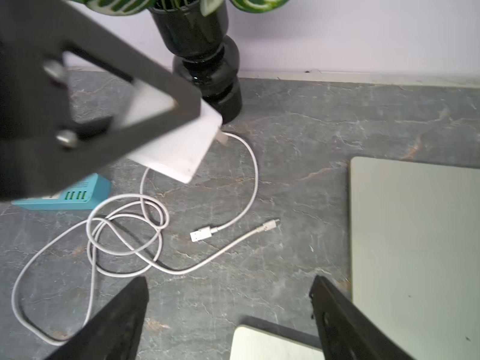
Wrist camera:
Prompt: What's the horizontal offset of the blue power strip at pixel 88,191 from the tool tip in this view, in millimetres? Format: JSON Use signs: + is right.
Response: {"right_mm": -217}

Prompt: How much more forward travel do the fingers need to be level with the blue power strip at pixel 88,191, in millimetres? Format: JSON
Response: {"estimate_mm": 208}

